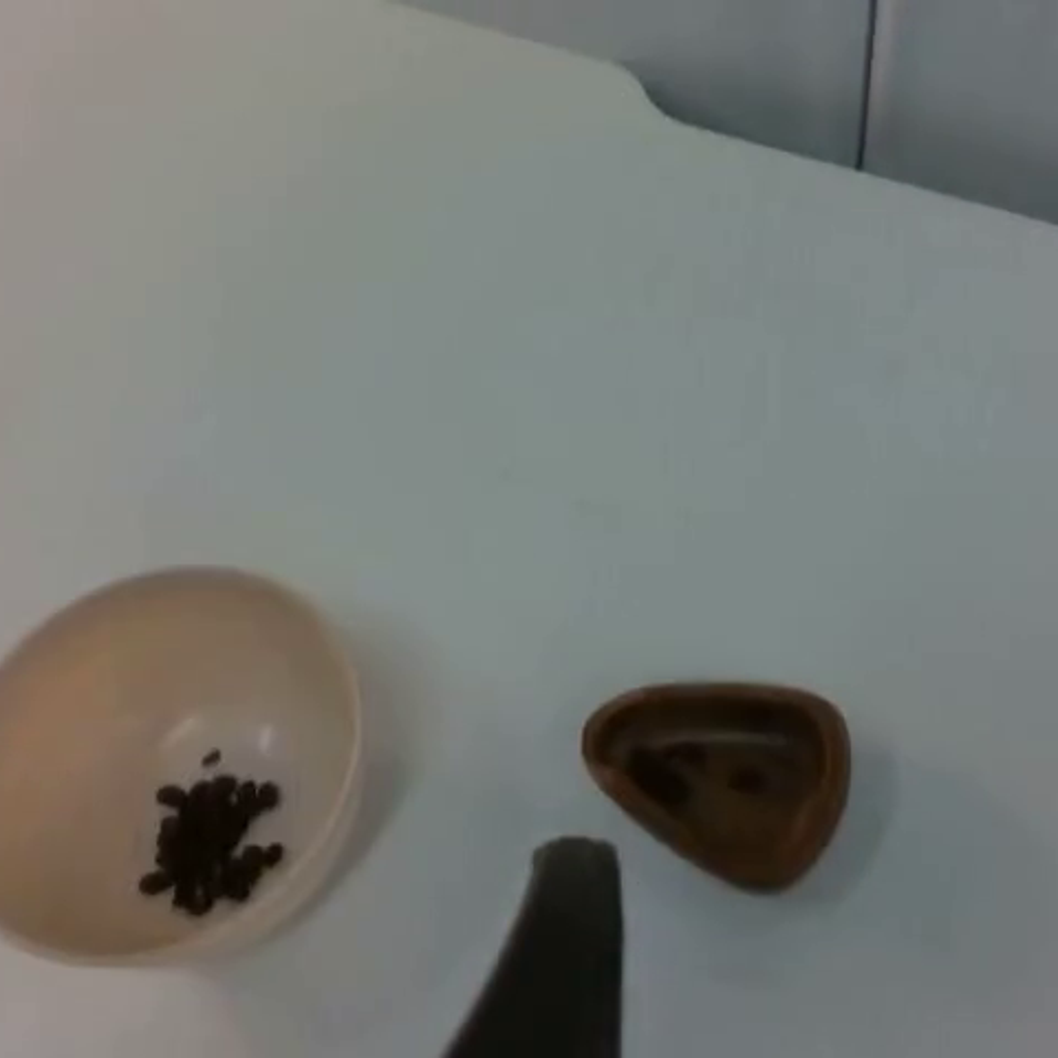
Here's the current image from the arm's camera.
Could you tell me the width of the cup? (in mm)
86

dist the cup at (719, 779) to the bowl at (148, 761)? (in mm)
217

